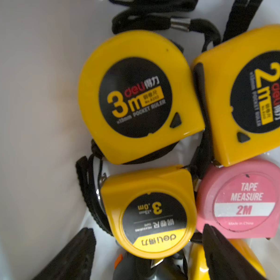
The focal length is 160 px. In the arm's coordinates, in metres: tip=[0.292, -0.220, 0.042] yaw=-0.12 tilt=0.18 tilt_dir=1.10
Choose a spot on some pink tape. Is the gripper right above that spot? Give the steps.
Pink tape: at (242, 198)
Spot straight below the gripper: (148, 230)
Offset right in the picture ≈ 0.062 m
Offset up in the picture ≈ 0.015 m
Picture right, in the arm's axes = (cos(yaw), sin(yaw)) = (cos(-0.12), sin(-0.12)) = (0.993, -0.120)
Picture up, in the arm's axes = (-sin(yaw), cos(yaw)) = (0.120, 0.993)
Move = offset right × picture right + offset up × picture up = 0.062 × (0.993, -0.120) + 0.015 × (0.120, 0.993) = (0.063, 0.007) m
Target = tip + move = (0.292, -0.220) + (0.063, 0.007) = (0.355, -0.213) m
Distance to move = √(0.063² + 0.007²) = 0.063 m
Lined up (within 0.02 m)? 0.063 ≥ 0.02, so no
